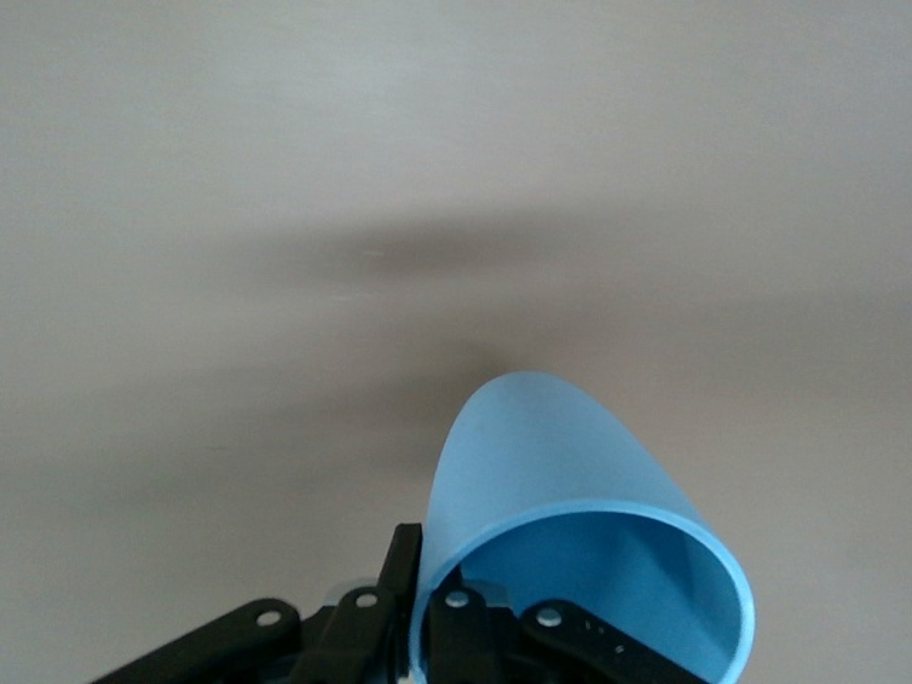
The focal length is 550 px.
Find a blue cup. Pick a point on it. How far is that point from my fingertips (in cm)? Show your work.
Where the fingertips would meet: at (425, 557), depth ≈ 16.4 cm
Blue cup: at (552, 506), depth ≈ 11.3 cm
Forward = object depth − fingertip depth = 11.3 − 16.4 = -5.1 cm
Right of the fingertips ≈ 2.9 cm
Down from the fingertips ≈ -3.0 cm
Distance = √(forward² + right² + down²) = √((-5.1)² + 2.9² + (-3.0)²) = 6.6 cm
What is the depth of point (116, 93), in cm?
26.9
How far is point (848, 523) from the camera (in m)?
0.415
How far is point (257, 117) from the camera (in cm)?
27.9
